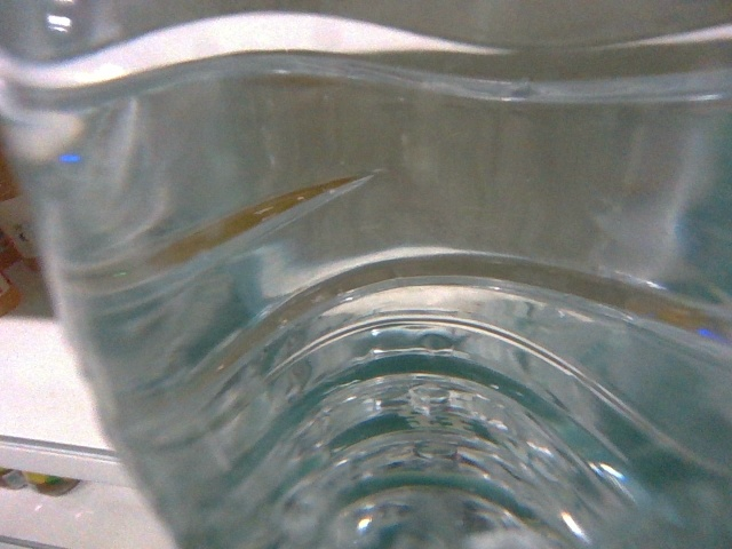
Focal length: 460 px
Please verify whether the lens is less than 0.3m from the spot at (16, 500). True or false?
False.

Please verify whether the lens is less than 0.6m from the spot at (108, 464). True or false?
True.

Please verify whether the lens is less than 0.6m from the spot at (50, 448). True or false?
True.

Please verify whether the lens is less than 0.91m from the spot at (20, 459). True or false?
True.

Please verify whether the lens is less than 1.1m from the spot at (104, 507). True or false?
True.

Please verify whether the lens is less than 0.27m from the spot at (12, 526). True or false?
False.

